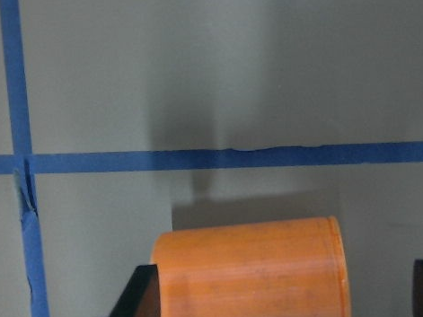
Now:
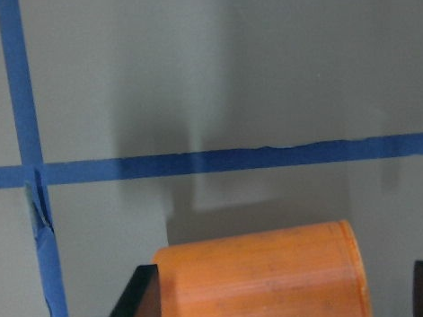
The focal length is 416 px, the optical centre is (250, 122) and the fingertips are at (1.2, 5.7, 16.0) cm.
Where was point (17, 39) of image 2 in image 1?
[17, 43]
